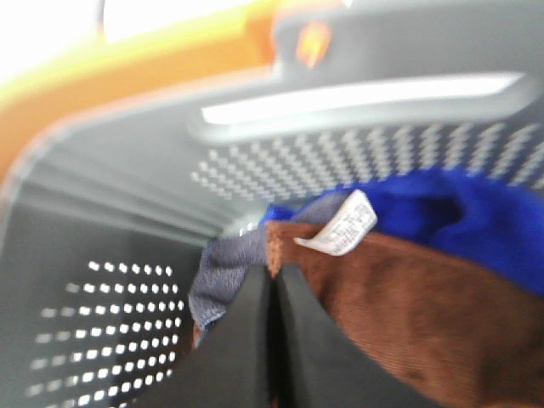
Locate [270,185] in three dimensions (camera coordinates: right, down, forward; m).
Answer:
(0.000, 0.000, 0.241)

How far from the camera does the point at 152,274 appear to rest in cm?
24.2

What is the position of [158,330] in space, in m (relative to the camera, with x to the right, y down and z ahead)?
(-0.066, 0.085, 0.248)

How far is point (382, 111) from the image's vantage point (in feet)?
0.518

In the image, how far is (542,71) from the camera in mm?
117

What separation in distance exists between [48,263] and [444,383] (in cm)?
17.2

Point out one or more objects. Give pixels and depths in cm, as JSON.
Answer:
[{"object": "towel", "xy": [408, 314], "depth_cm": 19.2}, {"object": "blue cloth", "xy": [484, 220], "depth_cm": 19.8}]

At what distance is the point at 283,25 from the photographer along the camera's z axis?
0.112 m

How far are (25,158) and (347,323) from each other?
15.1 cm

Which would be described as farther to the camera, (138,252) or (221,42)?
(138,252)

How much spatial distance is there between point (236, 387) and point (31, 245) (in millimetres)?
140

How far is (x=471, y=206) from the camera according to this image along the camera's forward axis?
0.652 ft

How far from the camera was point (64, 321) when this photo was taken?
0.187m

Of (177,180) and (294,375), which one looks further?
(177,180)

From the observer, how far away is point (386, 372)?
0.227 ft

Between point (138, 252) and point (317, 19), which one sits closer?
point (317, 19)

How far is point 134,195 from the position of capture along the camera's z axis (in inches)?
8.33

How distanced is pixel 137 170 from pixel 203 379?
143 millimetres
